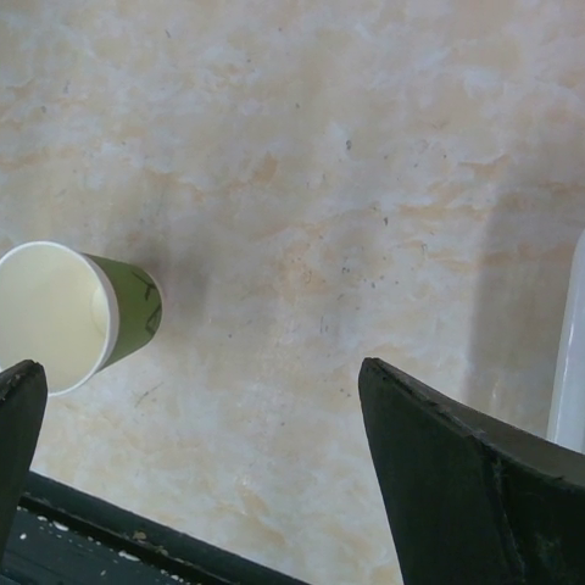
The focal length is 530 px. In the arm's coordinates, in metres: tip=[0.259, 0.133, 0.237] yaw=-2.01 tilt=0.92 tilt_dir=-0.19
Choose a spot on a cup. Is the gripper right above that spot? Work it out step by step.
Cup: at (70, 304)
Spot straight below the gripper: (308, 328)
Gap right in the picture ~ -0.162 m
Gap up in the picture ~ 0.016 m
Picture right, in the arm's axes = (cos(yaw), sin(yaw)) = (cos(-2.01), sin(-2.01)) = (-0.425, -0.905)
Picture up, in the arm's axes = (-sin(yaw), cos(yaw)) = (0.905, -0.425)
Move = gap right * picture right + gap up * picture up = -0.162 * (-0.425, -0.905) + 0.016 * (0.905, -0.425) = (0.083, 0.140) m
Target = tip + move = (0.259, 0.133) + (0.083, 0.140) = (0.342, 0.273) m
Distance to move = sqrt(0.083**2 + 0.140**2) = 0.163 m
Lined up (within 0.02 m)? 0.163 >= 0.02, so no
